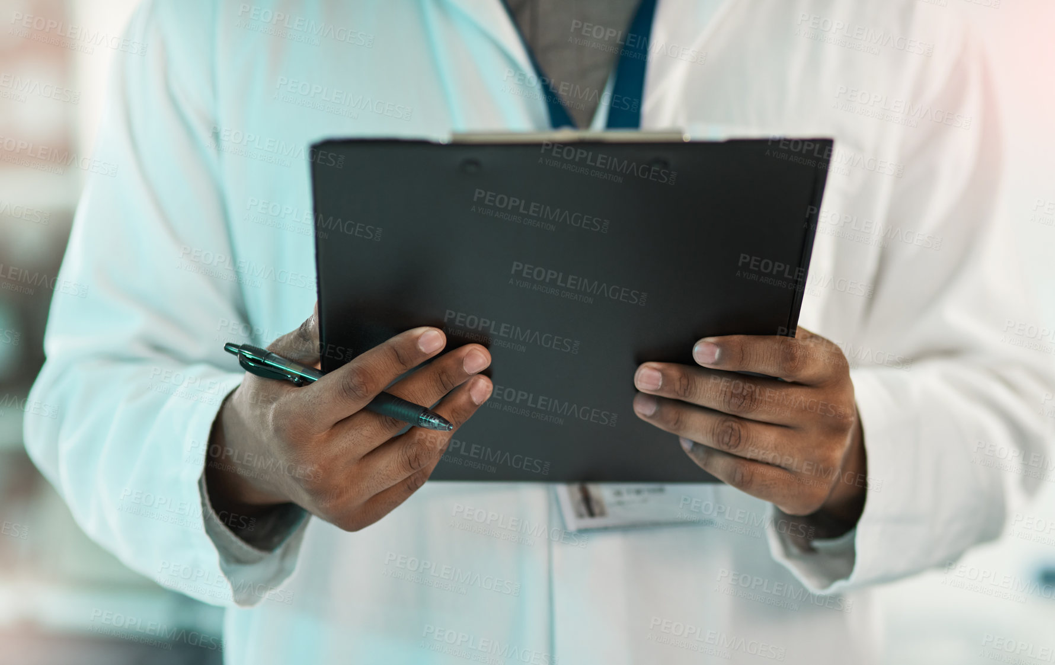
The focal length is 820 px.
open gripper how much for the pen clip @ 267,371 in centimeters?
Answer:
0.5 centimeters
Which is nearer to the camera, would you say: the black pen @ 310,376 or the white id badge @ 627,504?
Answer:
The black pen
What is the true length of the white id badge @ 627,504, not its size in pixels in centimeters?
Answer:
9.4 centimeters
